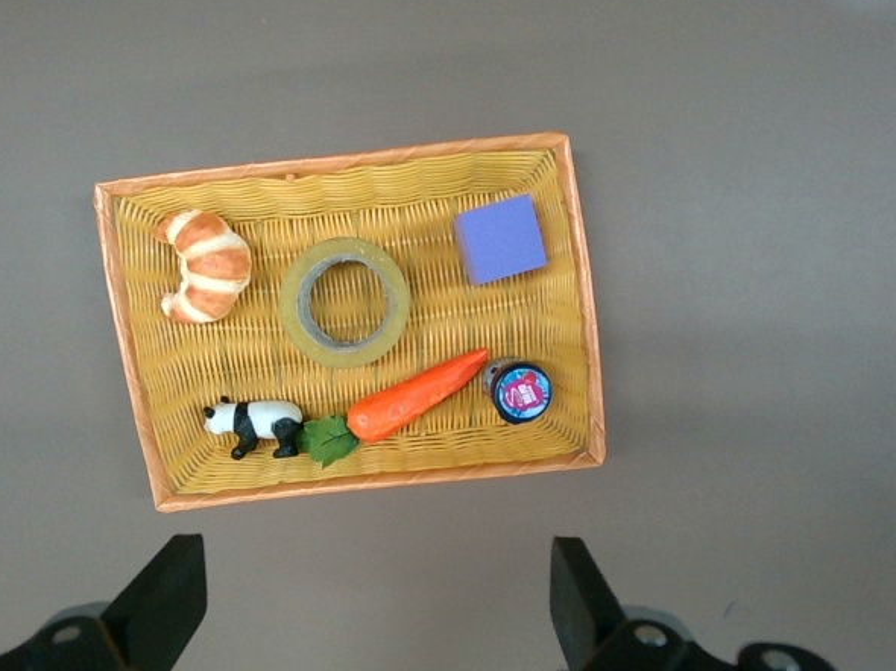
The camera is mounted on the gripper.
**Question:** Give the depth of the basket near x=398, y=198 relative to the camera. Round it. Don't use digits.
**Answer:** Fifty-three centimetres.

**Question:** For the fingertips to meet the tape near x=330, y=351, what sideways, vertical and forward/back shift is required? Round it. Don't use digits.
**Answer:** Left by six centimetres, then up by three centimetres, then forward by thirty-four centimetres.

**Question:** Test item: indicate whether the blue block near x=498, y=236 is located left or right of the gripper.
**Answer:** Right.

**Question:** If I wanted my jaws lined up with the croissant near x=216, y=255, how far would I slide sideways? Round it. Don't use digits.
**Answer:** Left by sixteen centimetres.

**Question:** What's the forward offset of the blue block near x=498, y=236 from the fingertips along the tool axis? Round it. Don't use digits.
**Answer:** Thirty-three centimetres.

